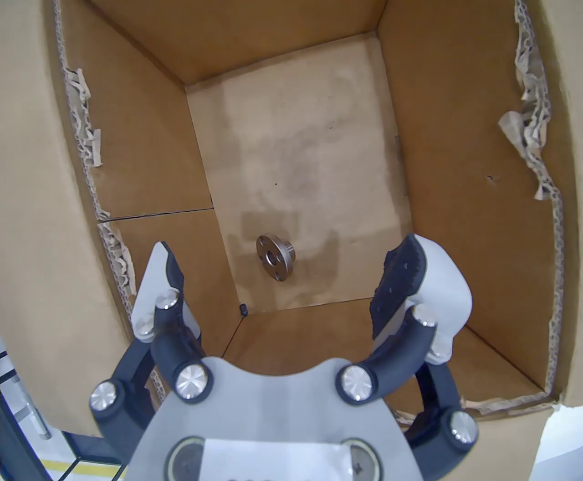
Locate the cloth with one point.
I don't see the cloth anywhere in the frame.
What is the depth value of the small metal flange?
approximately 234 millimetres
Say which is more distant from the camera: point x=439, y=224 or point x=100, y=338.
point x=439, y=224
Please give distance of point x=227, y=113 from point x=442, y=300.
approximately 261 millimetres
